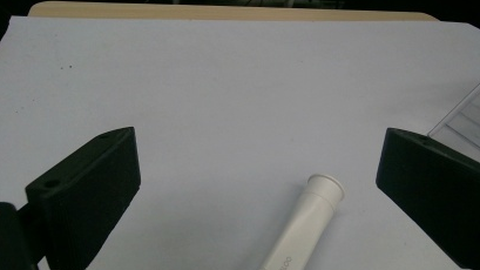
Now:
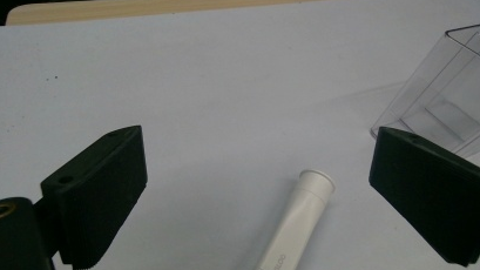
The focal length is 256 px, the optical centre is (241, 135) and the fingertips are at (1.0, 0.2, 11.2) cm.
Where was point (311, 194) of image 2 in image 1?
[321, 198]
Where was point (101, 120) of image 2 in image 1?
[110, 113]
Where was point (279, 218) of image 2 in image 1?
[286, 221]
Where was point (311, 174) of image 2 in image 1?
[320, 178]
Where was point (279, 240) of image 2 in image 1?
[286, 241]
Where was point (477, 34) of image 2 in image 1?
out of view
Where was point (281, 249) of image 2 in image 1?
[287, 251]
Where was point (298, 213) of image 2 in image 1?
[306, 215]
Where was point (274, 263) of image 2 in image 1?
[279, 265]
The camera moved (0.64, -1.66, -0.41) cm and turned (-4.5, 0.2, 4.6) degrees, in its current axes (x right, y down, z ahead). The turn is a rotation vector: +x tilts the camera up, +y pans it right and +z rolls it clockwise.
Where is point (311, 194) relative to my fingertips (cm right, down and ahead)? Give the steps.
In image 1: (321, 198)
Lens distortion: small
Without the rotation = (321, 198) rotated by (4.5, -0.2, -4.6) degrees = (323, 171)
Disparity in y = 171 - 194 = -23 px
Pixels from centre = 171 - 135 = 36 px
Depth = (focal length * move down - pixels from centre * move ahead) / disparity = (256 * (-1.66) - 36 * (-0.41)) / (-23) = (-424.96 - (-14.76)) / (-23) = -410.2 / (-23) = 17.8 cm
Right of the camera = (x - centre x) * depth / focal length = (311 - 241) * 17.8 / 256 = 4.9 cm
Down from the camera = (y - centre y) * depth / focal length = (194 - 135) * 17.8 / 256 = 4.1 cm
Offset = (right, down, depth) - fingertips = (4.9, 4.1, 17.8) - (1.0, 0.2, 11.2) = (3.9, 3.9, 6.6) cm
Between the fingers? no
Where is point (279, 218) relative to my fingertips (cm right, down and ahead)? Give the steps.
In image 1: (286, 221)
Lens distortion: small
Without the rotation = (286, 221) rotated by (4.5, -0.2, -4.6) degrees = (290, 195)
Disparity in y = 195 - 218 = -23 px
Pixels from centre = 195 - 135 = 60 px
Depth = (focal length * move down - pixels from centre * move ahead) / disparity = (256 * (-1.66) - 60 * (-0.41)) / (-23) = (-424.96 - (-24.6)) / (-23) = -400.36 / (-23) = 17.4 cm
Right of the camera = (x - centre x) * depth / focal length = (279 - 241) * 17.4 / 256 = 2.6 cm
Down from the camera = (y - centre y) * depth / focal length = (218 - 135) * 17.4 / 256 = 5.6 cm
Offset = (right, down, depth) - fingertips = (2.6, 5.6, 17.4) - (1.0, 0.2, 11.2) = (1.6, 5.4, 6.2) cm
Between the fingers? no
